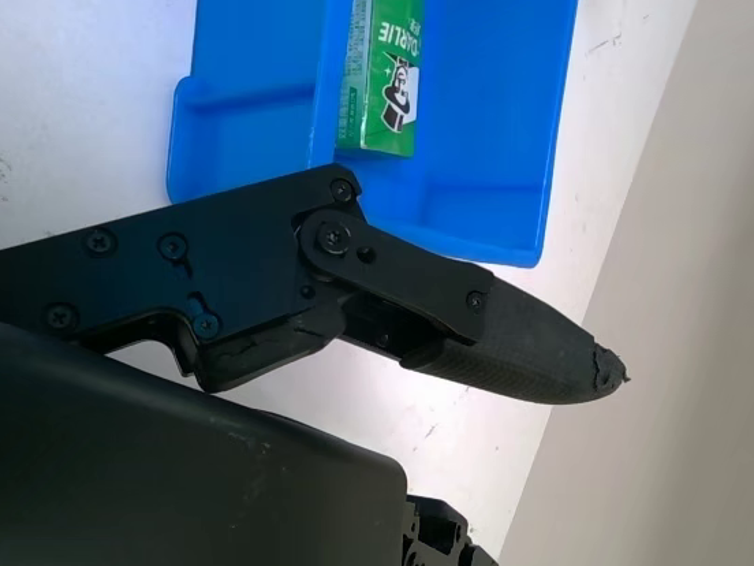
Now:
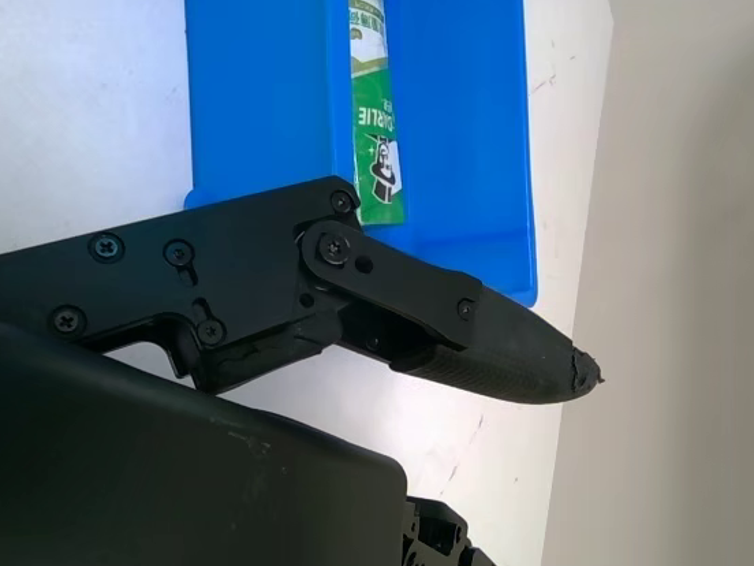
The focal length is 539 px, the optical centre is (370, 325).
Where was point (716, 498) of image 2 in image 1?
[698, 486]
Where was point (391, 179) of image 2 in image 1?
[404, 107]
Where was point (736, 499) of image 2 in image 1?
[718, 491]
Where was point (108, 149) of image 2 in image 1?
[97, 31]
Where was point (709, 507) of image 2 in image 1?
[689, 494]
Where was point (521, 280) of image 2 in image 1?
[526, 240]
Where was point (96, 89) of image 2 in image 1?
out of view
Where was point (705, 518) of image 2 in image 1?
[682, 504]
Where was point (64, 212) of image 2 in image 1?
[43, 92]
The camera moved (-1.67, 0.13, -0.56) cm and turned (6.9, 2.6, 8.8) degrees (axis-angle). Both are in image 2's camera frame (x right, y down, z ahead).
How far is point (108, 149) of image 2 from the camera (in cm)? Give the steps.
Same point in image 1: (97, 31)
Lens distortion: small
With the camera's turn undone = (97, 31) rotated by (-6.9, -2.6, -8.8) degrees = (44, 149)
Disparity in x = 44 - 108 = -64 px
Pixels from centre = 44 - 370 = -326 px
Depth = (focal length · move right - pixels from centre · move ahead) / disparity = (539 · (-1.67) - (-326) · (-0.56)) / (-64) = (-900.13 - 182.56) / (-64) = -1082.69 / (-64) = 16.9 cm
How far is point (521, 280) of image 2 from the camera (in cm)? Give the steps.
Same point in image 1: (526, 240)
Lens distortion: small
With the camera's turn undone = (526, 240) rotated by (-6.9, -2.6, -8.8) degrees = (488, 286)
Disparity in x = 488 - 521 = -33 px
Pixels from centre = 488 - 370 = 118 px
Depth = (focal length · move right - pixels from centre · move ahead) / disparity = (539 · (-1.67) - 118 · (-0.56)) / (-33) = (-900.13 - (-66.08)) / (-33) = -834.05 / (-33) = 25.3 cm
